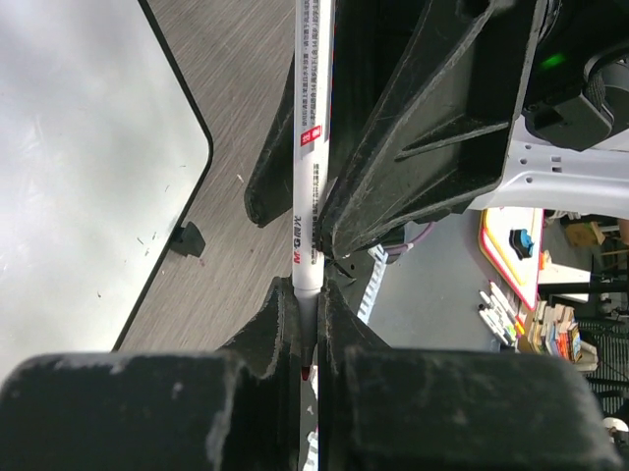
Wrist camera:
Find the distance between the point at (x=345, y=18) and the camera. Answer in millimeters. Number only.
135
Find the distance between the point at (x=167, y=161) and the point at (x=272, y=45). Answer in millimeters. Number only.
218
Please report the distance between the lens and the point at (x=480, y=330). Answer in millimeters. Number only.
675
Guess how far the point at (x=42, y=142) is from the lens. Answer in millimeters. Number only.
166
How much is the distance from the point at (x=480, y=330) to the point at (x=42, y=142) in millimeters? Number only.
683
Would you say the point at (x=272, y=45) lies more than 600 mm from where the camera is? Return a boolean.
False
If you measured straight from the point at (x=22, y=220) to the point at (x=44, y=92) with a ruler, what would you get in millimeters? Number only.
55
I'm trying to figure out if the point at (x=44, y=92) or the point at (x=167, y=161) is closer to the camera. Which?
point at (x=44, y=92)
